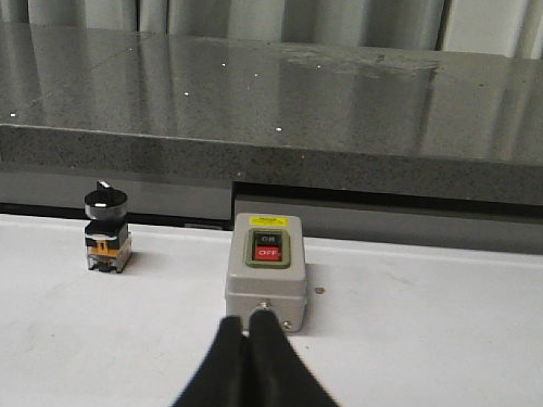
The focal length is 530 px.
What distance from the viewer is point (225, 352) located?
9.2 cm

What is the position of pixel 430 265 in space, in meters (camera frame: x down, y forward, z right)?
(0.057, 0.502, 0.146)

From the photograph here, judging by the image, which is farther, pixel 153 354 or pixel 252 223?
pixel 252 223

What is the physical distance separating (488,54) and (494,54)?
1.6cm

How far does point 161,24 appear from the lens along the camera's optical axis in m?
1.06

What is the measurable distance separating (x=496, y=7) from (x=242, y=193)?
2.412 feet

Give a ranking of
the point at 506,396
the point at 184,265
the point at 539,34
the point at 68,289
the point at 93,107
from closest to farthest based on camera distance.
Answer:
the point at 506,396 → the point at 68,289 → the point at 184,265 → the point at 93,107 → the point at 539,34

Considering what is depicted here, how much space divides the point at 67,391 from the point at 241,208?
250 millimetres

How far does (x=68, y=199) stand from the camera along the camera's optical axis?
1.736ft

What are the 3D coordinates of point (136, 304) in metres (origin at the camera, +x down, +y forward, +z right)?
(0.079, 0.413, -0.106)

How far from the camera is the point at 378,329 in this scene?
412 millimetres

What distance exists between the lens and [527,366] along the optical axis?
0.39 metres

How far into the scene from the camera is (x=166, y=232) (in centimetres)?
52.1

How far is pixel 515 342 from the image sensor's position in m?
0.41

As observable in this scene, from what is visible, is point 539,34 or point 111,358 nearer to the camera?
point 111,358

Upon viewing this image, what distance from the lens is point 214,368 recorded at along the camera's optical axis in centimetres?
8.7

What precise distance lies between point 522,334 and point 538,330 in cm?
1.5

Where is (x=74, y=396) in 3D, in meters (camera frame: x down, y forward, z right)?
(0.120, 0.327, -0.122)

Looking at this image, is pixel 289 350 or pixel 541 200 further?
pixel 541 200

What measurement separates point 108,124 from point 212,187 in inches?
4.63

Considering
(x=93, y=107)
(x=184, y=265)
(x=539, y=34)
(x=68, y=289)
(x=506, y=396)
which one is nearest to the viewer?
(x=506, y=396)

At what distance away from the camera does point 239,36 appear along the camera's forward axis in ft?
3.62

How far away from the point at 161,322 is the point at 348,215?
218 millimetres
